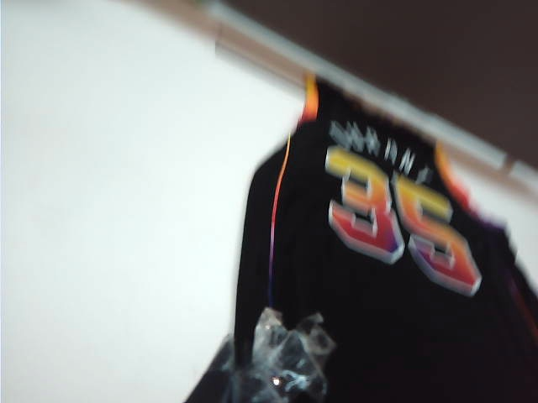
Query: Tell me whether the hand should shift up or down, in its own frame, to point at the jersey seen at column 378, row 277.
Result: Down.
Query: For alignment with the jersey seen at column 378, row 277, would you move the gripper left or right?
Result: Right.
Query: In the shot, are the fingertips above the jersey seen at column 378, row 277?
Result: No.
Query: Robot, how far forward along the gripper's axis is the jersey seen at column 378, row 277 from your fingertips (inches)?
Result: 9.2 in.
